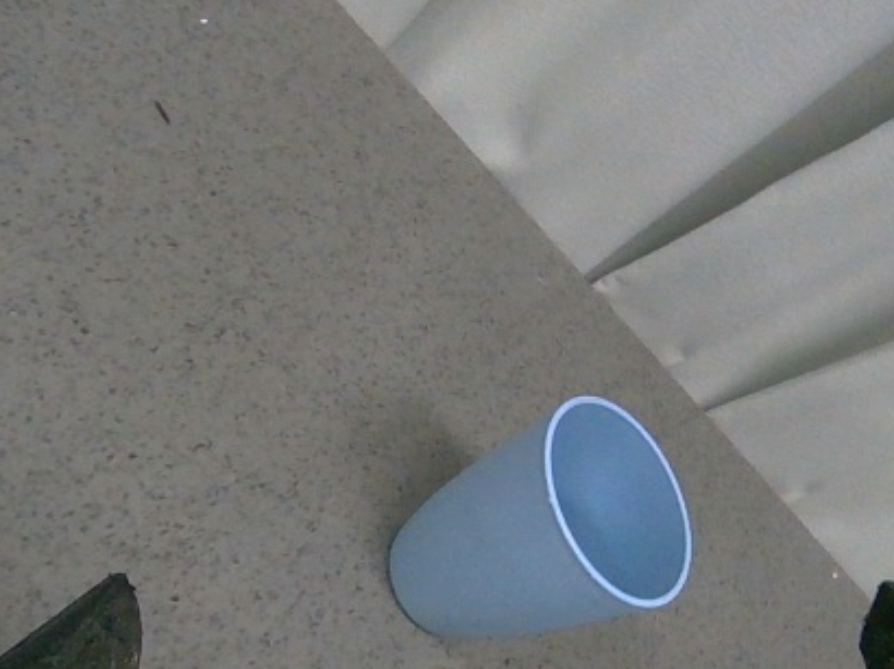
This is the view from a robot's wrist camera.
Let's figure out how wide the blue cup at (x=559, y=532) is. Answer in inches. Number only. 2.7
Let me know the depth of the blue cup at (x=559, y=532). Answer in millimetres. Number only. 283
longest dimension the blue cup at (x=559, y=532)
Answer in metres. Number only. 0.116
